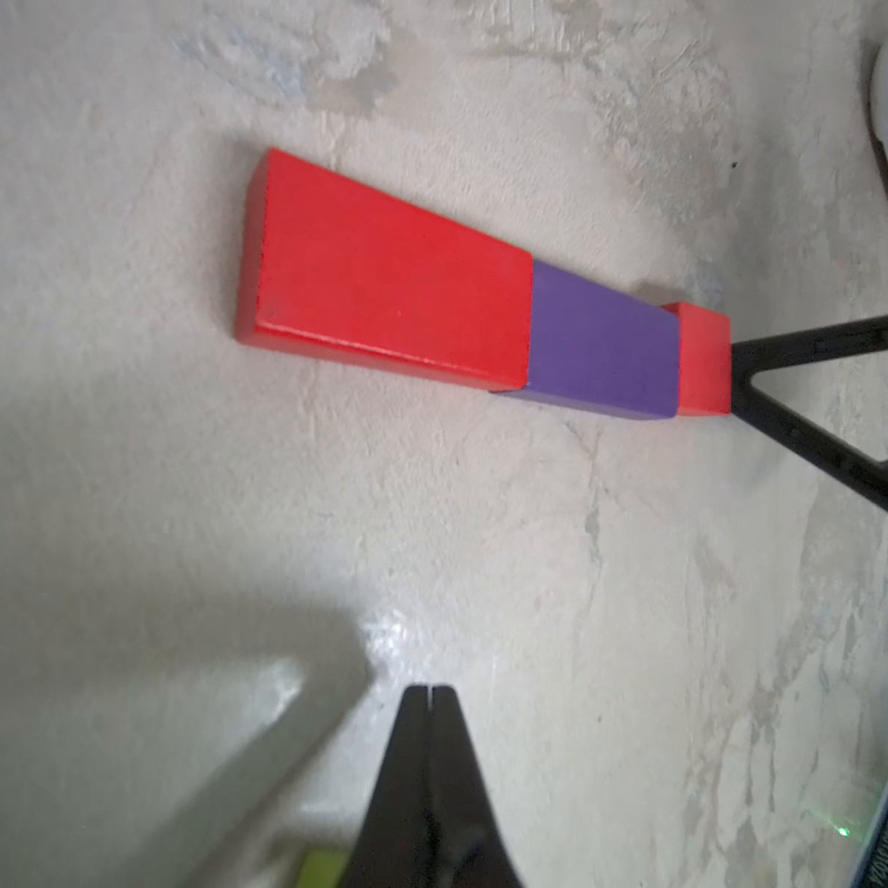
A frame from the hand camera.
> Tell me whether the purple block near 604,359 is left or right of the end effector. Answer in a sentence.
Pretty sure it's right.
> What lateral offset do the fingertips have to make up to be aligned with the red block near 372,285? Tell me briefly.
12mm left.
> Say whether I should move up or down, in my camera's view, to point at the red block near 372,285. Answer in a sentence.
Move up in the image.
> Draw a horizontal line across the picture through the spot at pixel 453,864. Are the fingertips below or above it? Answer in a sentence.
The fingertips appear above the spot at pixel 453,864 in the picture.
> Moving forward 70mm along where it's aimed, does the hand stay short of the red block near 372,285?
Nope.
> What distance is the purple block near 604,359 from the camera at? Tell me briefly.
About 127mm from the camera.
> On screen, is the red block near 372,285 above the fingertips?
Yep.
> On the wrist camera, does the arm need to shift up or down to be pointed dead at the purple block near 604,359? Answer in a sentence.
Move up in the image.
